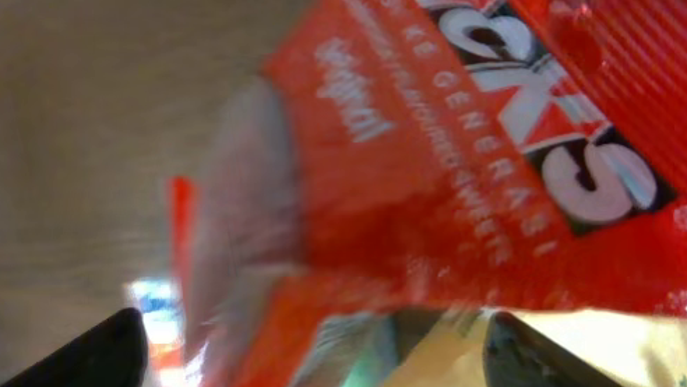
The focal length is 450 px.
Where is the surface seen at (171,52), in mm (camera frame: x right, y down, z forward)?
(-70, -57, 175)

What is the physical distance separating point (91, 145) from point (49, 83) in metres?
0.043

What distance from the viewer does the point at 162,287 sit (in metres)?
0.176

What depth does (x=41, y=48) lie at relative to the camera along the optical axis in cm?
21.9

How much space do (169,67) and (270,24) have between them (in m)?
0.055

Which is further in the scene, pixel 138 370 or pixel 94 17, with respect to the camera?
pixel 94 17

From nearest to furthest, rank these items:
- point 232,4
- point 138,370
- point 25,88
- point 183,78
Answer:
1. point 138,370
2. point 232,4
3. point 183,78
4. point 25,88

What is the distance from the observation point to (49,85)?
0.739ft

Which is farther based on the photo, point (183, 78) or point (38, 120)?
point (38, 120)

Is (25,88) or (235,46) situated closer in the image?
(235,46)

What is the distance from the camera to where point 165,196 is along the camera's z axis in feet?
0.669

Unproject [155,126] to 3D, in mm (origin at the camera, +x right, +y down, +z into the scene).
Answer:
(-83, -29, 193)

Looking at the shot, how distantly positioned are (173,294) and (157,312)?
0.015 m

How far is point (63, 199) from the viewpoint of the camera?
25.0 centimetres

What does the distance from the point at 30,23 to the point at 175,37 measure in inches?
4.34

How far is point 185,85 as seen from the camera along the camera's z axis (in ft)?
0.580

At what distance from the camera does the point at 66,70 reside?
215mm

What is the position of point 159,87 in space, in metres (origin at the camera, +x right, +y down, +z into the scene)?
(-0.078, -0.045, 0.184)

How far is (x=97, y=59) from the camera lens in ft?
0.655

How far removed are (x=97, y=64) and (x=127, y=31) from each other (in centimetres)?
3.0

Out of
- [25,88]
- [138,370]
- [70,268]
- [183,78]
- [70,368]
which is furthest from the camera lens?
[70,268]

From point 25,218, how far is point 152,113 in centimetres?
16.2

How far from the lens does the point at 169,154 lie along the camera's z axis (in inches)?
7.64
